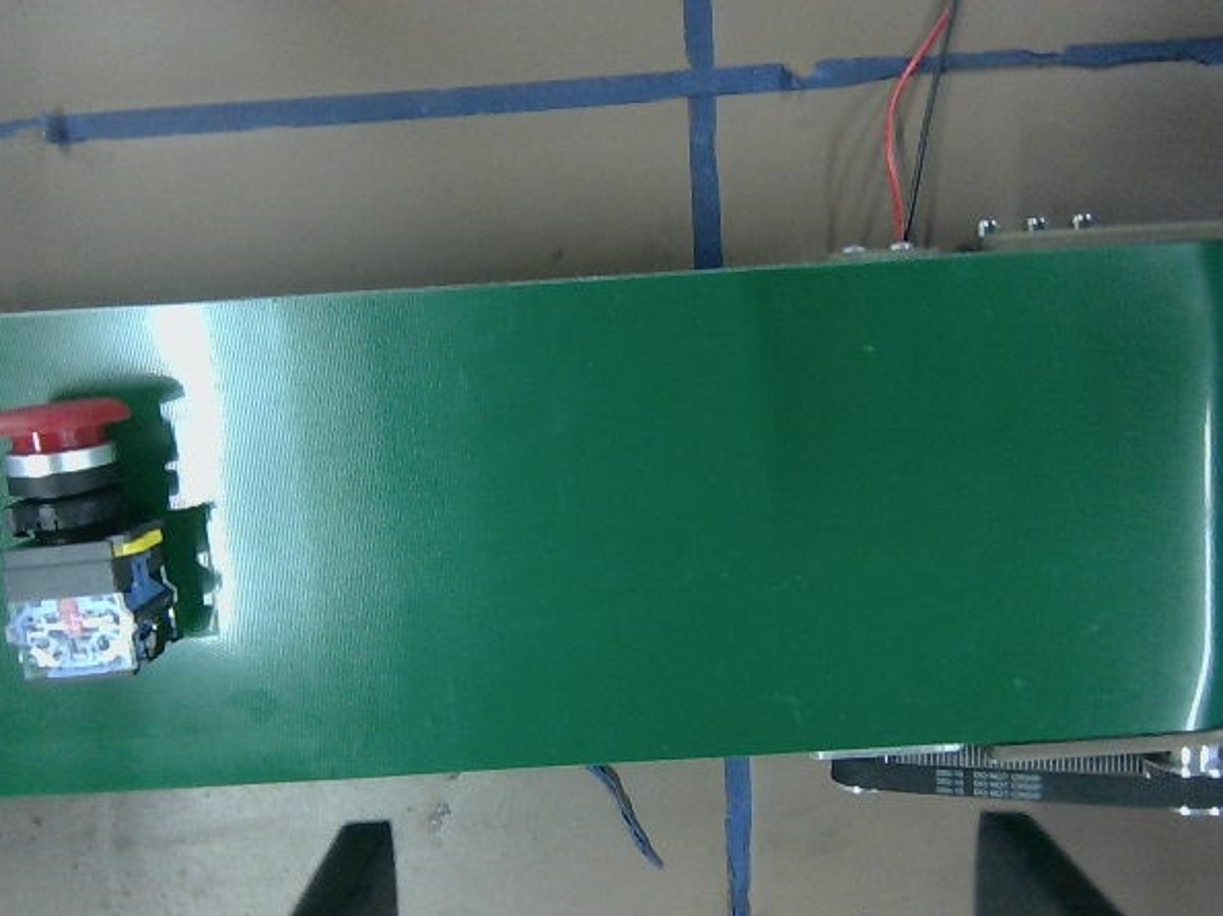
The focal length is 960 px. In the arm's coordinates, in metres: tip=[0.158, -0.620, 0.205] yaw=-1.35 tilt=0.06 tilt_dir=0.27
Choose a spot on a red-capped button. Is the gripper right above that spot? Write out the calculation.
Red-capped button: pixel (58, 427)
Going straight down, the gripper lands at: (651, 659)
Error right in the picture ≈ -0.170 m
Error up in the picture ≈ 0.075 m
Picture right, in the arm's axes = (cos(yaw), sin(yaw)) = (cos(-1.35), sin(-1.35)) = (0.219, -0.976)
Picture up, in the arm's axes = (-sin(yaw), cos(yaw)) = (0.976, 0.219)
Move = error right · picture right + error up · picture up = -0.170 · (0.219, -0.976) + 0.075 · (0.976, 0.219) = (0.036, 0.182) m
New position = tip + move = (0.158, -0.620) + (0.036, 0.182) = (0.194, -0.438) m
Distance to move = √(0.036² + 0.182²) = 0.186 m
Lined up (within 0.02 m)? 0.186 ≥ 0.02, so no
